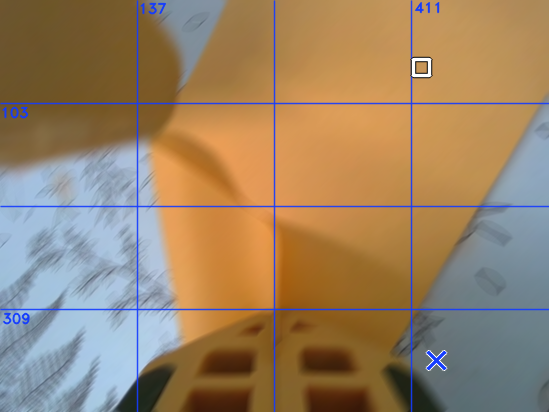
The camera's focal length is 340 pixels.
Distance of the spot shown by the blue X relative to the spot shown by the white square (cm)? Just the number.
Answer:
7.4
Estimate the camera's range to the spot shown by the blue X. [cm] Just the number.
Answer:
8.1
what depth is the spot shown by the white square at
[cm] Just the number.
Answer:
8.9
